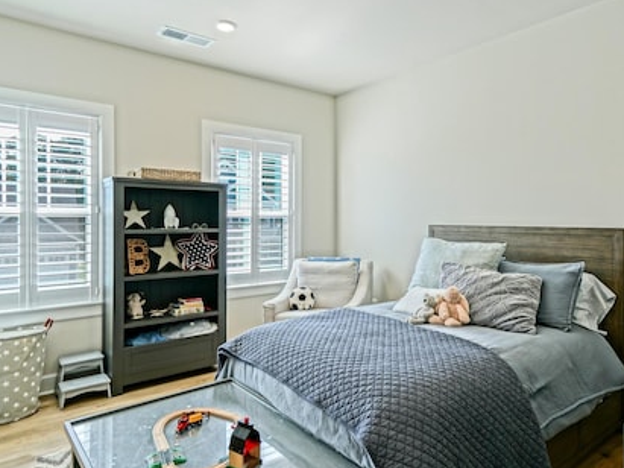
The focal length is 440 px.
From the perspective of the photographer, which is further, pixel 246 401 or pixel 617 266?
pixel 617 266

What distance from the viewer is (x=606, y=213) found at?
272 cm

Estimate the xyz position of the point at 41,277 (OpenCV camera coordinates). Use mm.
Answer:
(-1950, 314, 3334)

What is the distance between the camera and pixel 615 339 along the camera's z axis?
8.68 feet

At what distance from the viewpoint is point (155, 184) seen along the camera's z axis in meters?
3.48

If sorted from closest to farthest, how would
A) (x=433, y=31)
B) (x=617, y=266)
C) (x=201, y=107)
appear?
(x=617, y=266) → (x=433, y=31) → (x=201, y=107)

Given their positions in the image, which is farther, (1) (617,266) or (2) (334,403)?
(1) (617,266)

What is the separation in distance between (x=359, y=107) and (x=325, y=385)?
345 cm

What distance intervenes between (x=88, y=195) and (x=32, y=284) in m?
0.75

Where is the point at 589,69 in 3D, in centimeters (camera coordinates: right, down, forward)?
(180, -106, 277)

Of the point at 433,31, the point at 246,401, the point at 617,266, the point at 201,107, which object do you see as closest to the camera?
the point at 246,401

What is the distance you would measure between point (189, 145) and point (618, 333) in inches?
138

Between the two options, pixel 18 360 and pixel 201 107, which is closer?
pixel 18 360

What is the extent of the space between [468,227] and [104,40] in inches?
125

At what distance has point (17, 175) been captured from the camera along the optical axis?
127 inches

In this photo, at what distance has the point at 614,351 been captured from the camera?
254 centimetres

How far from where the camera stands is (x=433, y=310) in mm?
2628

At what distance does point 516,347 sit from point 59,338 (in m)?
3.14

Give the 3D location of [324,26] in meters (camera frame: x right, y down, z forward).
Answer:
(0.09, -1.48, 3.16)

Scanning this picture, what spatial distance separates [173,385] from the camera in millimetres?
3500

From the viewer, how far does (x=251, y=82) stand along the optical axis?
4.29 meters

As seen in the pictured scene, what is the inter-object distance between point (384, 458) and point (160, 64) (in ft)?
11.6

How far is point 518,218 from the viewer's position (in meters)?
3.19
